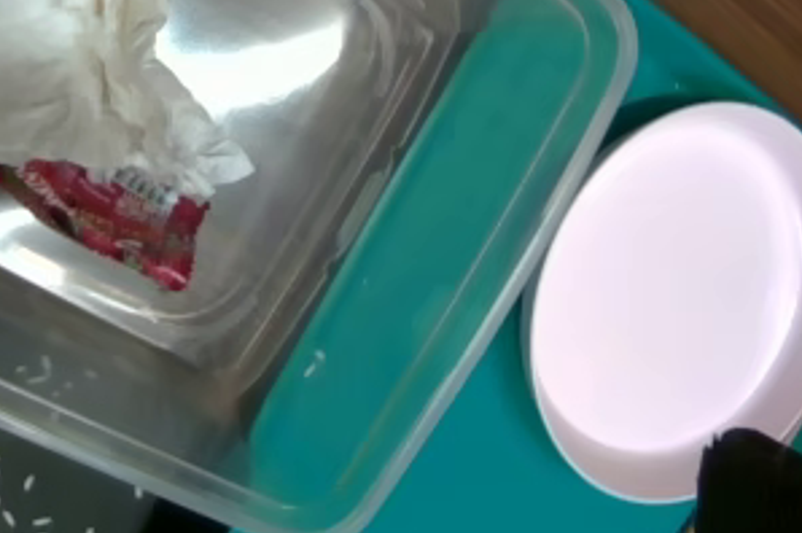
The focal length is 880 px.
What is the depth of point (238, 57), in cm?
32.2
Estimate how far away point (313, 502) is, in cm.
25.9
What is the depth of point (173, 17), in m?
0.31
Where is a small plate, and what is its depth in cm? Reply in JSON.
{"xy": [687, 300], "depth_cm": 41.6}
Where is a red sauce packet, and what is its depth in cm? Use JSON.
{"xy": [125, 216], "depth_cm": 27.5}
